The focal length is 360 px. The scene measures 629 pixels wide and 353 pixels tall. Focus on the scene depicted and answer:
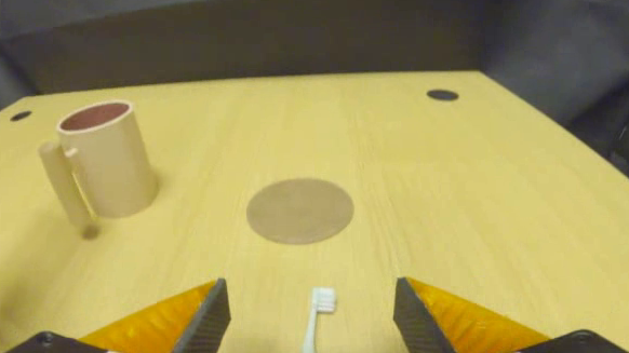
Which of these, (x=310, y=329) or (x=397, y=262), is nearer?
(x=310, y=329)

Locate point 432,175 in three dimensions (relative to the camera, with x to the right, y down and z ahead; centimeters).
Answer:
(11.8, 0.1, 33.6)

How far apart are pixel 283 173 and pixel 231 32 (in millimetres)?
390

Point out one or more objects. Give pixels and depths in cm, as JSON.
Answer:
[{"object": "light wooden desk", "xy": [539, 188], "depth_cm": 30.0}]

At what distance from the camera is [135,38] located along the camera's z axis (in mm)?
573

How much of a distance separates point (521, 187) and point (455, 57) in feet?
1.30

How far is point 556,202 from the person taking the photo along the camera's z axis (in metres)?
0.28

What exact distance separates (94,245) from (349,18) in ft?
1.80

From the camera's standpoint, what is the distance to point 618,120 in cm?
56.6

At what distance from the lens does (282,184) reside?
33.2cm

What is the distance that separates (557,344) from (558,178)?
31.0cm

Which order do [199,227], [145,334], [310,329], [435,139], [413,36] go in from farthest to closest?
[413,36] → [435,139] → [199,227] → [310,329] → [145,334]

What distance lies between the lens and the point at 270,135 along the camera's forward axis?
1.394 feet

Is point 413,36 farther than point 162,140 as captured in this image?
Yes

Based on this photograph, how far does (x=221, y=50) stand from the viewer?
23.78 inches

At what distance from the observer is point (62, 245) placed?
0.816ft

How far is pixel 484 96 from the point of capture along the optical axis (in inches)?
20.47

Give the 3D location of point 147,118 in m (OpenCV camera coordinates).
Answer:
(-0.257, -0.095, 0.488)
